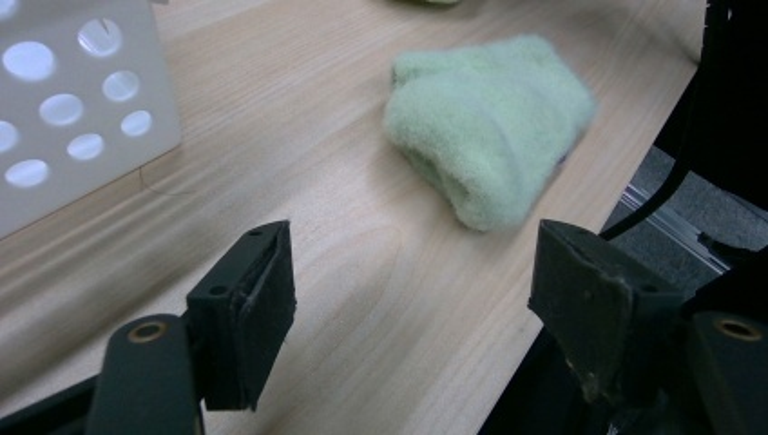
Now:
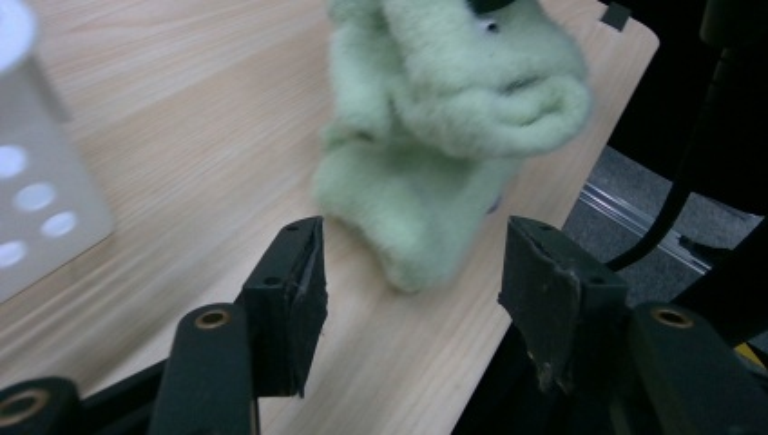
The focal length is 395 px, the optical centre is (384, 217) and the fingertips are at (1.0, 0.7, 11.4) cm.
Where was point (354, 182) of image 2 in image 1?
[435, 111]
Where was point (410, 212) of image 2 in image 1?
[492, 146]
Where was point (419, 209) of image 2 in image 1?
[501, 144]
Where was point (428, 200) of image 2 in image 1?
[508, 137]
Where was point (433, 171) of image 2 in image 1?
[513, 110]
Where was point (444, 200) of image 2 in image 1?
[522, 141]
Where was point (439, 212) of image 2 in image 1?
[517, 152]
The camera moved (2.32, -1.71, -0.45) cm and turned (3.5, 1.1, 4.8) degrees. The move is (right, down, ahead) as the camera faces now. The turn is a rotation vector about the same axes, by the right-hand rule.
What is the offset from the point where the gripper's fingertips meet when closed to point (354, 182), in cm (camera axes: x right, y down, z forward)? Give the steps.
In image 1: (435, 111)
Lens distortion: small
With the camera's turn undone = (435, 111) rotated by (-3.5, -1.1, -4.8) degrees = (419, 133)
Shift in x = 419 − 354 = 65 px
Pixels from centre = 419 − 384 = 35 px
Depth = (focal length × move right − pixels from centre × move ahead) / shift = (395 × 2.32 − 35 × (-0.45)) / 65 = (916.4 − (-15.75)) / 65 = 932.15 / 65 = 14.3 cm
Right of the camera = (x − centre x) × depth / focal length = (354 − 384) × 14.3 / 395 = -1.1 cm
Down from the camera = (y − centre y) × depth / focal length = (182 − 217) × 14.3 / 395 = -1.3 cm
From the fingertips = (right, down, depth) − fingertips = (-1.1, -1.3, 14.3) − (1.0, 0.7, 11.4) = (-2.1, -2.0, 2.9) cm
Is that point where the fingertips would close? no
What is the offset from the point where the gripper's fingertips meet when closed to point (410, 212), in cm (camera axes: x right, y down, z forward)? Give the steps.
In image 1: (492, 146)
Lens distortion: small
With the camera's turn undone = (492, 146) rotated by (-3.5, -1.1, -4.8) degrees = (478, 163)
Shift in x = 478 − 410 = 68 px
Pixels from centre = 478 − 384 = 94 px
Depth = (focal length × move right − pixels from centre × move ahead) / shift = (395 × 2.32 − 94 × (-0.45)) / 68 = (916.4 − (-42.3)) / 68 = 958.7 / 68 = 14.1 cm
Right of the camera = (x − centre x) × depth / focal length = (410 − 384) × 14.1 / 395 = 0.9 cm
Down from the camera = (y − centre y) × depth / focal length = (212 − 217) × 14.1 / 395 = -0.2 cm
From the fingertips = (right, down, depth) − fingertips = (0.9, -0.2, 14.1) − (1.0, 0.7, 11.4) = (-0.1, -0.9, 2.7) cm
Is that point where the fingertips would close? no
